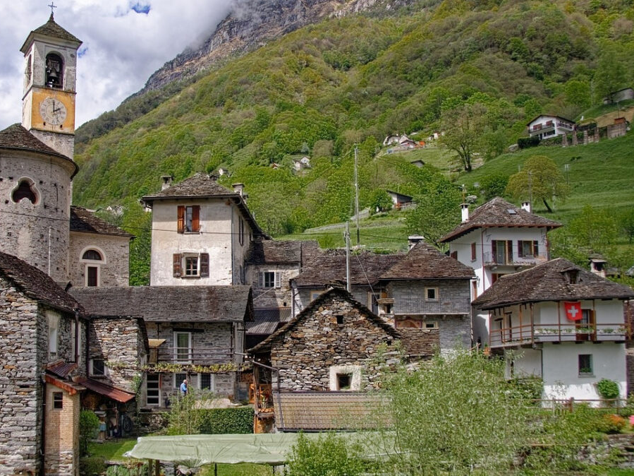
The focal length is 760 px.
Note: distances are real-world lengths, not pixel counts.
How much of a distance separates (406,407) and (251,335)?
25.2 meters

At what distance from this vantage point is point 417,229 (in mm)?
73993

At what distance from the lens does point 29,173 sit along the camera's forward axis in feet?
140

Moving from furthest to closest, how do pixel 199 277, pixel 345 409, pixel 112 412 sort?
pixel 199 277 → pixel 112 412 → pixel 345 409

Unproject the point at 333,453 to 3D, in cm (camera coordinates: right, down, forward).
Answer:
(35, 460, 1626)

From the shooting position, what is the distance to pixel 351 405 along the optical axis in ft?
76.9

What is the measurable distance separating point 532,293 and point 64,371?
2216 cm

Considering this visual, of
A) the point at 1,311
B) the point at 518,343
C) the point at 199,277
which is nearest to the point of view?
the point at 1,311

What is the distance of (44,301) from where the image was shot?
26.9 metres

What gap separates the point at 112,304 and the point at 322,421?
59.4 ft

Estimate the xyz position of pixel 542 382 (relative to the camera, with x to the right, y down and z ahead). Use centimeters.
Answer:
(1000, 639, 3389)

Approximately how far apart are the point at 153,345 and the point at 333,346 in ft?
39.4

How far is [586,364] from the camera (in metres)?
36.9

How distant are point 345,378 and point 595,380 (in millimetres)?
15625

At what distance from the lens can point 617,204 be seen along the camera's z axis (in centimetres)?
7929

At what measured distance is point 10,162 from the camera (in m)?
42.0

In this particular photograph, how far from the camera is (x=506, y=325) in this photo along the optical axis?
132 feet

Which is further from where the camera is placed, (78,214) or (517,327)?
(78,214)

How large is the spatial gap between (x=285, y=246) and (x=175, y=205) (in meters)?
10.8

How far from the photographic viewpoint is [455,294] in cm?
4159

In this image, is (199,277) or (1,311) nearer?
(1,311)

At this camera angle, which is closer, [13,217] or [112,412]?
[112,412]

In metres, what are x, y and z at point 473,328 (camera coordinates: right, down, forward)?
(9.37, 5.39, 45.73)
